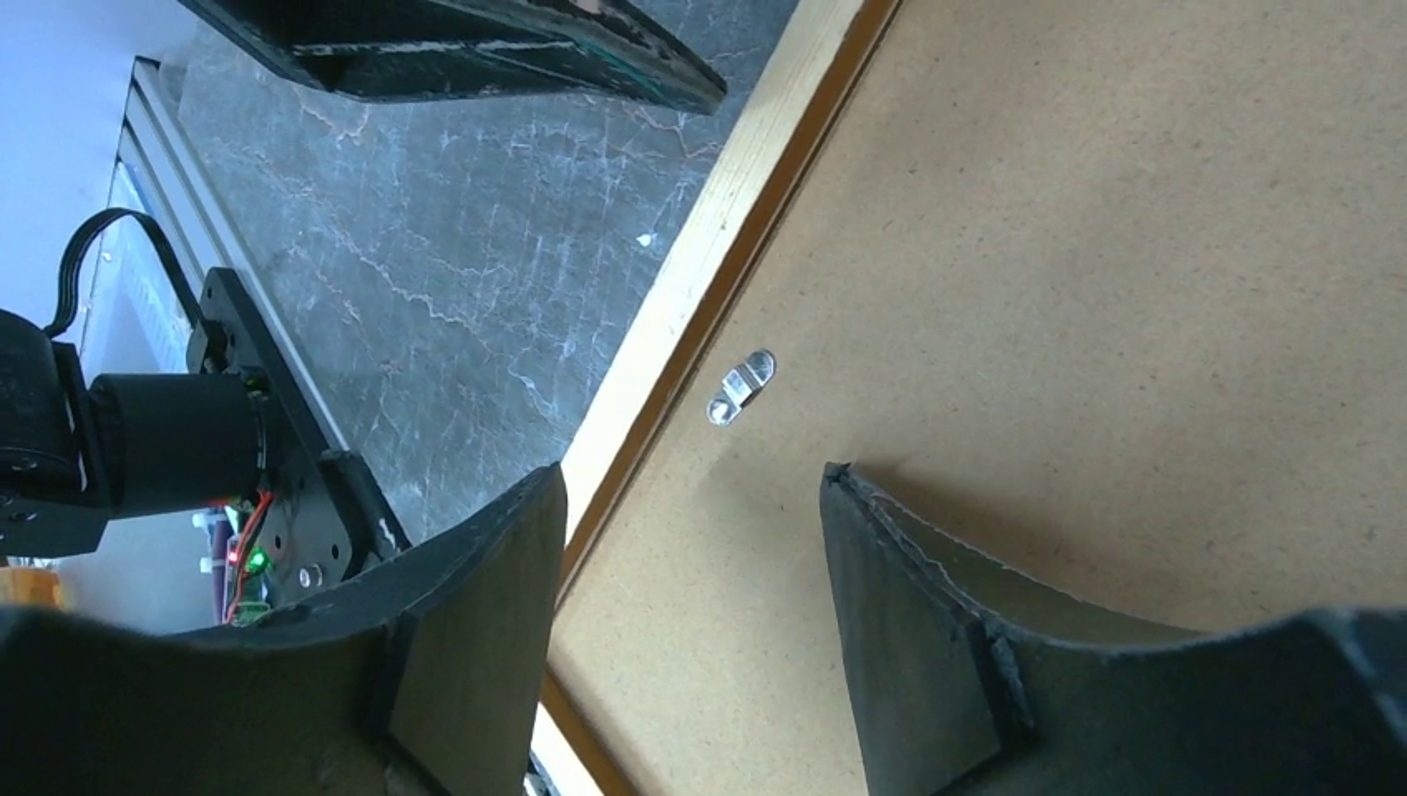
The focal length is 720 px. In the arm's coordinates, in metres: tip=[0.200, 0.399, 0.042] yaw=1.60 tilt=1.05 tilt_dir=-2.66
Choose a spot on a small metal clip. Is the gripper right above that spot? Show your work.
Small metal clip: at (749, 377)
Spot straight below the gripper: (752, 473)
Offset right in the picture ≈ 0.001 m
Offset up in the picture ≈ 0.022 m
Picture right, in the arm's axes = (cos(yaw), sin(yaw)) = (cos(1.60), sin(1.60)) = (-0.029, 1.000)
Picture up, in the arm's axes = (-sin(yaw), cos(yaw)) = (-1.000, -0.029)
Move = offset right × picture right + offset up × picture up = 0.001 × (-0.029, 1.000) + 0.022 × (-1.000, -0.029) = (-0.022, 0.000) m
Target = tip + move = (0.200, 0.399) + (-0.022, 0.000) = (0.178, 0.399) m
Distance to move = √((-0.022)² + 0.000²) = 0.022 m
Lined up (within 0.02 m)? 0.022 ≥ 0.02, so no
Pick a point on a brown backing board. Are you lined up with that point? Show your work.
Brown backing board: at (1072, 302)
Spot straight below the gripper: (752, 473)
Offset right in the picture ≈ 0.068 m
Offset up in the picture ≈ 0.034 m
Picture right, in the arm's axes = (cos(yaw), sin(yaw)) = (cos(1.60), sin(1.60)) = (-0.029, 1.000)
Picture up, in the arm's axes = (-sin(yaw), cos(yaw)) = (-1.000, -0.029)
Move = offset right × picture right + offset up × picture up = 0.068 × (-0.029, 1.000) + 0.034 × (-1.000, -0.029) = (-0.036, 0.067) m
Target = tip + move = (0.200, 0.399) + (-0.036, 0.067) = (0.164, 0.466) m
Distance to move = √((-0.036)² + 0.067²) = 0.076 m
Lined up (within 0.02 m)? 0.076 ≥ 0.02, so no
